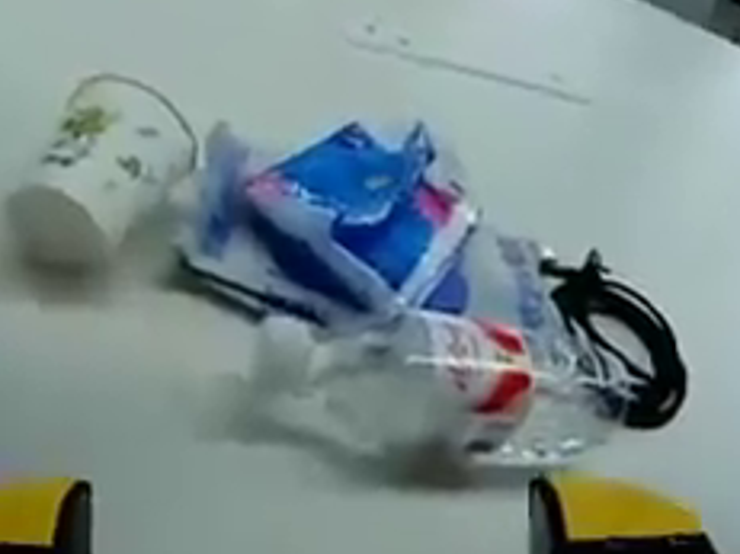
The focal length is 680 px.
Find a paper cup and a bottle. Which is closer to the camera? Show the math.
Paper cup: at (123, 145), depth ≈ 29.2 cm
Bottle: at (414, 385), depth ≈ 25.8 cm
Compare the depths: 25.8 < 29.2
Closer to the camera: bottle
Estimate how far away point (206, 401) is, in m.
0.272
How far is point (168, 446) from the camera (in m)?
0.249
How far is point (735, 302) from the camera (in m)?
0.475
